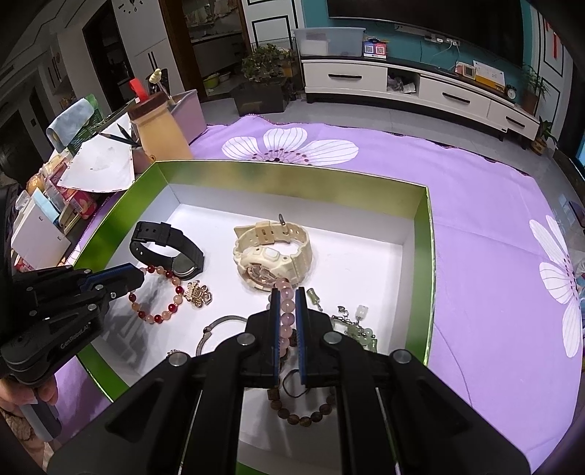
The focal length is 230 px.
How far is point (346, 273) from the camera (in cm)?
18.6
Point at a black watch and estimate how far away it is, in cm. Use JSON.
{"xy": [185, 266], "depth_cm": 20.4}
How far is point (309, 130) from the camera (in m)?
0.352
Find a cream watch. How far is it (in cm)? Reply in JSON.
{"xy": [260, 264], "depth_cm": 15.8}
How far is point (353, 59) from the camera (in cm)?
112.7
